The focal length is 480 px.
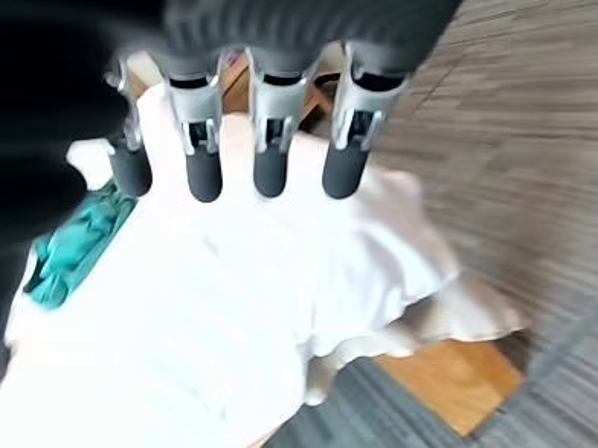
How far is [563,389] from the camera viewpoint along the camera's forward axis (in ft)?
2.24

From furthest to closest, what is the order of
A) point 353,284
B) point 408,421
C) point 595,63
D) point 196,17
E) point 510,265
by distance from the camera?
point 595,63 > point 510,265 > point 408,421 > point 353,284 > point 196,17

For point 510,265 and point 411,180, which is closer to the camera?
point 411,180

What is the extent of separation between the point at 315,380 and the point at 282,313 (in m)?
0.12

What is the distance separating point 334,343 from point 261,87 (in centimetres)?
45.4

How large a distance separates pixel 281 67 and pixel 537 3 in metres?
1.41

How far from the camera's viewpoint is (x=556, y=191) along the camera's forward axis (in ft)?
2.98

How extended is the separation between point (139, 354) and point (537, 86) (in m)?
0.99

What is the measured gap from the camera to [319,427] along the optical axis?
902 mm

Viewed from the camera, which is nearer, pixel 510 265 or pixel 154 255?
pixel 154 255

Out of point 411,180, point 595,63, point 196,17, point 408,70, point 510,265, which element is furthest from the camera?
point 595,63

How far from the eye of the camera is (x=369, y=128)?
0.464 ft

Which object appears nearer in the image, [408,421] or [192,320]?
[192,320]

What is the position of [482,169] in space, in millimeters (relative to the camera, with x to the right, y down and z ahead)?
(364, -105, 1069)

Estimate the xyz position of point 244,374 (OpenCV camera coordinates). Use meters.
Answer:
(-0.063, 0.176, 0.549)

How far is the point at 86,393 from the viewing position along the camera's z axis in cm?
53.0

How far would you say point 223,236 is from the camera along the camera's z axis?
50.7 centimetres

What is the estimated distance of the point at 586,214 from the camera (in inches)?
33.18

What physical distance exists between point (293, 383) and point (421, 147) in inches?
33.70

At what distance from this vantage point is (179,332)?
0.53 metres

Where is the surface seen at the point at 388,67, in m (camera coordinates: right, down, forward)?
(0.017, -0.031, 0.106)

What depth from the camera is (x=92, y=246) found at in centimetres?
71.5

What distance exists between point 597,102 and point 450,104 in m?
0.37
